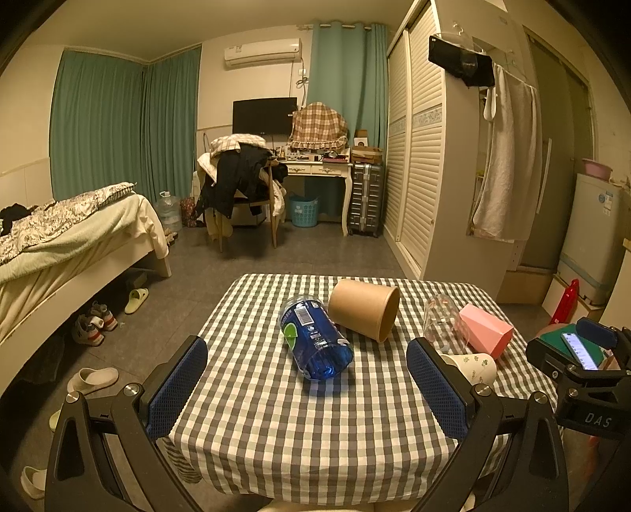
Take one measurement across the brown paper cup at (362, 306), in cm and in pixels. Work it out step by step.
Actual span ≈ 7.3 cm
Opposite edges: (358, 332), (367, 282)
Apparent span = sqrt((367 - 358)^2 + (332 - 282)^2) = 51 px
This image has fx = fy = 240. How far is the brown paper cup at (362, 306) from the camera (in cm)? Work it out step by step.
Distance = focal length * actual span / apparent span = 240 * 7.3 / 51 = 34.4 cm
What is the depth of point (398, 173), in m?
1.924
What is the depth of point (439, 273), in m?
1.230
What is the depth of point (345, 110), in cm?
219.5
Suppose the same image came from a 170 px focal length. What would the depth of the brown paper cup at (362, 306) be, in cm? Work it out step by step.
Distance = focal length * actual span / apparent span = 170 * 7.3 / 51 = 24.3 cm
